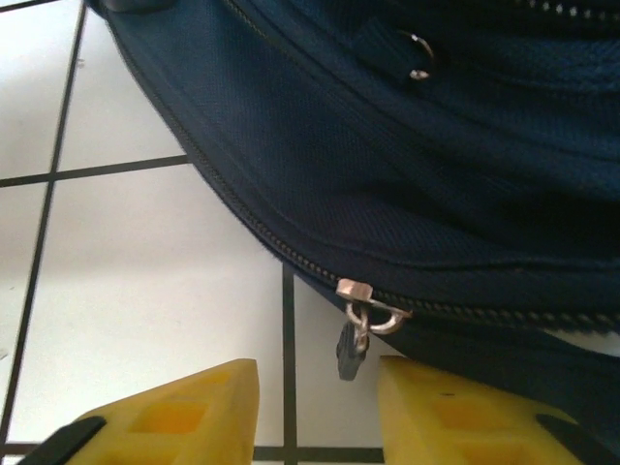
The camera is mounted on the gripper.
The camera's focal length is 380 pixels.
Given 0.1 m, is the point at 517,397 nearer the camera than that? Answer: Yes
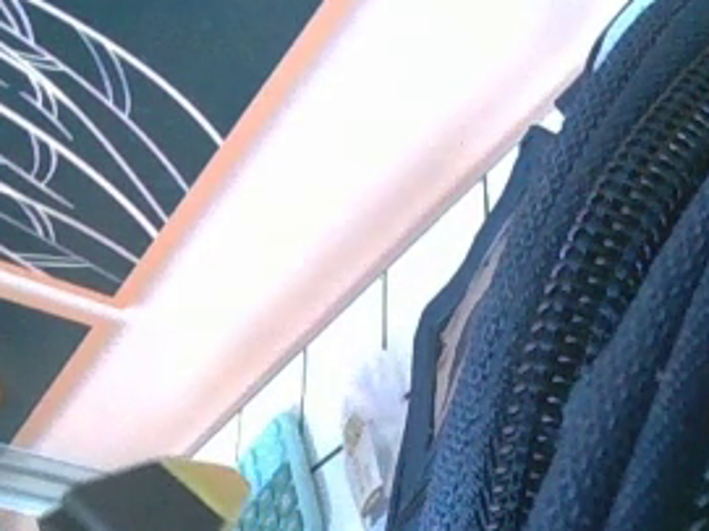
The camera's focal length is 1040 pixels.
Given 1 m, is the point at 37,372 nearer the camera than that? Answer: Yes
